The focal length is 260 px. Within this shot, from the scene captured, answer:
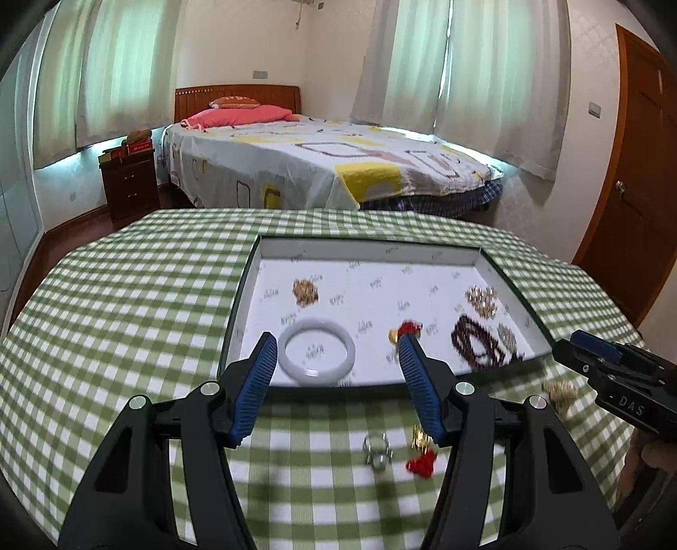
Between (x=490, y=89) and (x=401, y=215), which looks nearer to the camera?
(x=401, y=215)

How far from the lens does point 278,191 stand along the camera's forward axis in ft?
2.153

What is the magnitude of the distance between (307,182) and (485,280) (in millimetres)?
424

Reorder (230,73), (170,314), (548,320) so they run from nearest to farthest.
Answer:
(170,314) < (548,320) < (230,73)

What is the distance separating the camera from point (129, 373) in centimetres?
16.9

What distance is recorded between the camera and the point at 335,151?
0.696 metres

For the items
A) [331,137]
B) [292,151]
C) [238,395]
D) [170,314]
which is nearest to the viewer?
[238,395]

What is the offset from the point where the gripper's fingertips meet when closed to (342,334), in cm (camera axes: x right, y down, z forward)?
(0.4, 2.2, 10.7)

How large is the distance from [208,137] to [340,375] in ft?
4.042

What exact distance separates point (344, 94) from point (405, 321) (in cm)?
246.8

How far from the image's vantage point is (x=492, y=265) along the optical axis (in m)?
0.335

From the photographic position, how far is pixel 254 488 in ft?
0.402

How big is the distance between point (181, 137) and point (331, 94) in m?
1.563

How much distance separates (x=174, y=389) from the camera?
0.171 meters

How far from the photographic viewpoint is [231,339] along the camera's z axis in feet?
0.640

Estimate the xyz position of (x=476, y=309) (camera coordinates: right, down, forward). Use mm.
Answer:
(172, 45, 293)

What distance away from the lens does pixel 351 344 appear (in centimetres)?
23.0

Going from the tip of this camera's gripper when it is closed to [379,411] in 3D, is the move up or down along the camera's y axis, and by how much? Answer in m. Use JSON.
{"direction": "down", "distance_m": 0.075}

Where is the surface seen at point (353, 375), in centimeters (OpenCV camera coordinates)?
(1.3, 8.7, 21.1)

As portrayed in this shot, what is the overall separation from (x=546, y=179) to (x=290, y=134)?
60.27 inches

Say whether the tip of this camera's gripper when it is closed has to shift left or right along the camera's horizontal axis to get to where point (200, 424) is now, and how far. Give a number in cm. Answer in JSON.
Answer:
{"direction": "left", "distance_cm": 3.8}

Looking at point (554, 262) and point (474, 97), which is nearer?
point (554, 262)

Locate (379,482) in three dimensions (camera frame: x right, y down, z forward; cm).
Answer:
(2.8, 14.5, 13.6)

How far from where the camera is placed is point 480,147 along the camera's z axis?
1.349 metres

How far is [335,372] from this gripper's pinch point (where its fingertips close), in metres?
0.092

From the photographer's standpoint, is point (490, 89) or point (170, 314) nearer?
point (170, 314)

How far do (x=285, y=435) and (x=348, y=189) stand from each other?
474 mm
